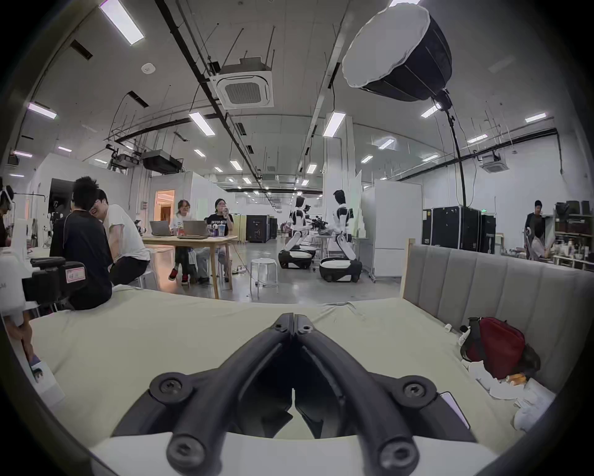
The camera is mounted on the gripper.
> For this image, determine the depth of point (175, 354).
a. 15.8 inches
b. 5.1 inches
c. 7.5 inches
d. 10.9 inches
a. 15.8 inches
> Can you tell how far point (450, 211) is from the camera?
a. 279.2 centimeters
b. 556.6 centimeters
a. 279.2 centimeters
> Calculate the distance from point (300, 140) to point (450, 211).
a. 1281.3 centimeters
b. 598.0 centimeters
b. 598.0 centimeters
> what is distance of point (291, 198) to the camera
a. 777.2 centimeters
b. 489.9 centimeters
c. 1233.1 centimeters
a. 777.2 centimeters
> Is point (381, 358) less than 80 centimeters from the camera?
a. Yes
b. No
a. Yes
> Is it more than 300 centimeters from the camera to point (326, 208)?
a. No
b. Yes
b. Yes
